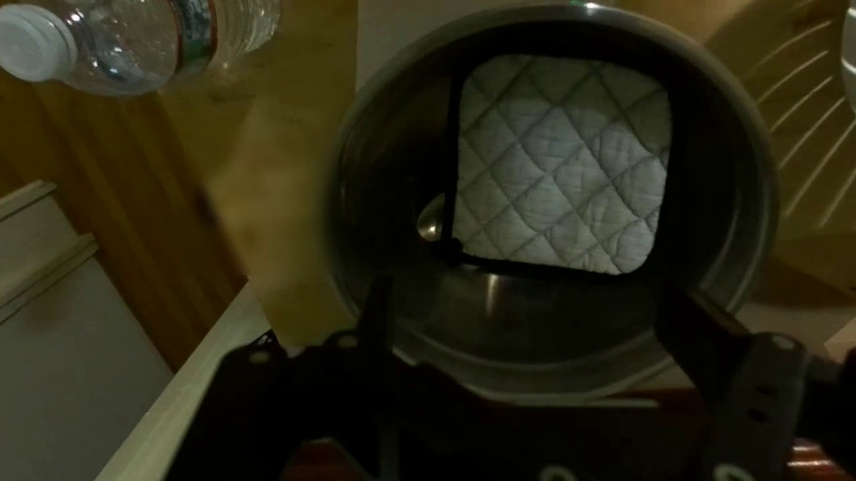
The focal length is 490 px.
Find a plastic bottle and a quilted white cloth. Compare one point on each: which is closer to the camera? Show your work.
Plastic bottle: at (111, 45), depth ≈ 22.0 cm
Quilted white cloth: at (566, 131), depth ≈ 32.2 cm
Comparison: 22.0 < 32.2
Closer: plastic bottle
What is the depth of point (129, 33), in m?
0.224
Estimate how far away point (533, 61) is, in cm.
30.9
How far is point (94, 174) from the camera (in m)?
1.473
